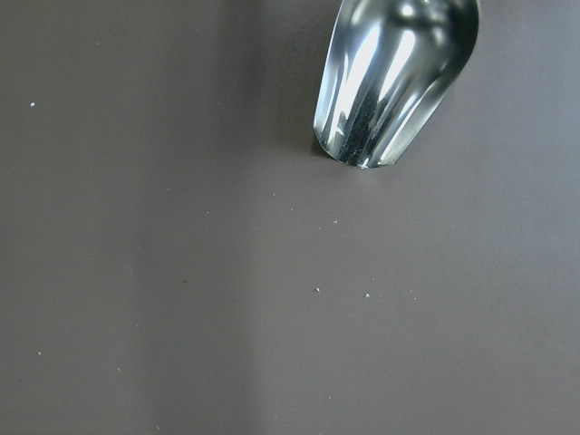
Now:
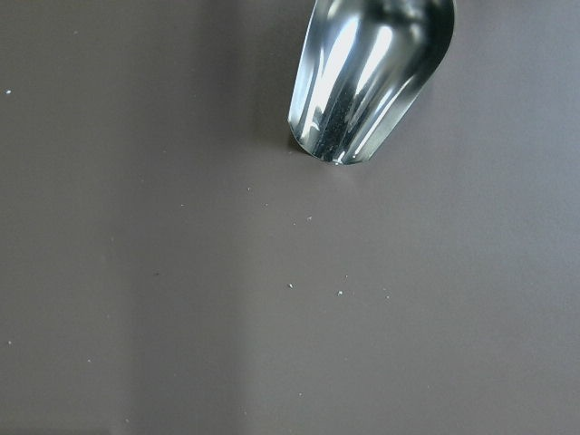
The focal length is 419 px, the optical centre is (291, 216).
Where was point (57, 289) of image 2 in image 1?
[86, 299]
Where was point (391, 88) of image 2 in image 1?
[416, 91]
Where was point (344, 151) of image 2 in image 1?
[369, 155]
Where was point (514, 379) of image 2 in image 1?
[542, 378]
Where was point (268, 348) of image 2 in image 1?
[297, 353]
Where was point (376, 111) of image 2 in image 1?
[401, 115]
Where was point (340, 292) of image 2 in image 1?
[367, 295]
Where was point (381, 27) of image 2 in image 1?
[404, 32]
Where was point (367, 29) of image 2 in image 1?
[390, 34]
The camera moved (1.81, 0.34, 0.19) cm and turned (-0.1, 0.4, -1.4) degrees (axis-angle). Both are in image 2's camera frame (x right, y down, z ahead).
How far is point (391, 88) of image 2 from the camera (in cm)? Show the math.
In image 1: (416, 91)
Lens distortion: small
Corrected for the turn = (416, 91) rotated by (0.1, -0.4, 1.4) degrees = (416, 94)
Disparity in x = 416 - 391 = 25 px
Pixels from centre = 416 - 291 = 125 px
Depth = (focal length × move right - pixels from centre × move ahead) / disparity = (419 × 1.81 - 125 × 0.19) / 25 = (758.39 - 23.75) / 25 = 734.64 / 25 = 29.4 cm
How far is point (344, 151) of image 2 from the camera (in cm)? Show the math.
In image 1: (369, 155)
Lens distortion: small
Corrected for the turn = (369, 155) rotated by (0.1, -0.4, 1.4) degrees = (367, 156)
Disparity in x = 367 - 344 = 23 px
Pixels from centre = 367 - 291 = 76 px
Depth = (focal length × move right - pixels from centre × move ahead) / disparity = (419 × 1.81 - 76 × 0.19) / 23 = (758.39 - 14.44) / 23 = 743.95 / 23 = 32.3 cm
